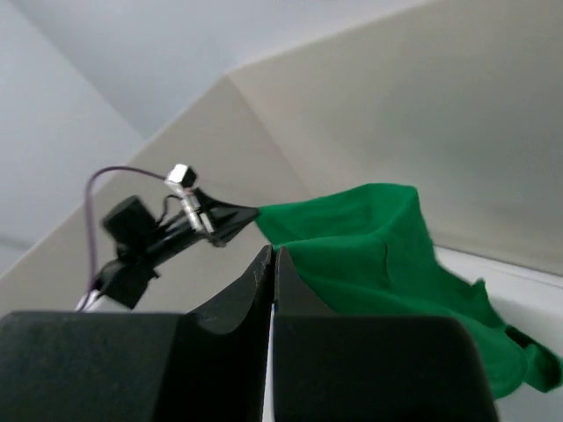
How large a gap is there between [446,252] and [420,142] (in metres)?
0.334

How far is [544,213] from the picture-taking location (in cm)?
54.4

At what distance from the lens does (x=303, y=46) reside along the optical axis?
0.603m

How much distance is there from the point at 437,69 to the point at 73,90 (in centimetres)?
173.5

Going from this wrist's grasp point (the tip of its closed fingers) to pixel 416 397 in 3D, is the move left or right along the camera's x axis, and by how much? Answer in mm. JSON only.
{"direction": "right", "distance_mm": 17}

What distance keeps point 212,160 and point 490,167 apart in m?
0.604

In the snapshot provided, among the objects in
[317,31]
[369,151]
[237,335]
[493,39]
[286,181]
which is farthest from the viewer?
[286,181]

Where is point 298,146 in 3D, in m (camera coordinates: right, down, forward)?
(0.024, -0.159, 0.884)

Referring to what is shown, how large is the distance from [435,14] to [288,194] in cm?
66.3

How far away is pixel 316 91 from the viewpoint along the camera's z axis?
67.2cm

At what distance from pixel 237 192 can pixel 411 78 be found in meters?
0.543

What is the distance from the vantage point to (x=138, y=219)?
1.781ft

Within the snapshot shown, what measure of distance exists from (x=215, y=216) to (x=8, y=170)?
1508 mm

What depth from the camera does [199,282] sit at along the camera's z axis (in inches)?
35.28

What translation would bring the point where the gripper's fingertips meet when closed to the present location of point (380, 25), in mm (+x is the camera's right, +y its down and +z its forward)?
(133, -274, 329)

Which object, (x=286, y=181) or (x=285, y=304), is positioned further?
(x=286, y=181)

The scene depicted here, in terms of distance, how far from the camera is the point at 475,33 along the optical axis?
40.4 cm

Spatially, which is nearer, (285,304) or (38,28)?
(285,304)

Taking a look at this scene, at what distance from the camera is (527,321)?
61.8cm

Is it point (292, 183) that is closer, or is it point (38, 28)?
point (292, 183)

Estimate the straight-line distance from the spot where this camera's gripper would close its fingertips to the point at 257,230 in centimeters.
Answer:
83.9

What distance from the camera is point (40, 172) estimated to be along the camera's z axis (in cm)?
161.6

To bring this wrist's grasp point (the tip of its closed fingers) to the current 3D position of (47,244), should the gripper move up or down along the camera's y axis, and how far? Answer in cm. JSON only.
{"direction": "down", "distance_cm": 5.4}

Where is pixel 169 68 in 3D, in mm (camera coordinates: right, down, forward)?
(-365, -427, 1043)

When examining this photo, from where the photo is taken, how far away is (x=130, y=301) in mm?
524

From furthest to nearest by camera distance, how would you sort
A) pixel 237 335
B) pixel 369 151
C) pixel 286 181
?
pixel 286 181
pixel 369 151
pixel 237 335

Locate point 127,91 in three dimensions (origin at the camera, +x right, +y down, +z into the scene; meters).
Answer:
(-0.691, -0.497, 1.459)
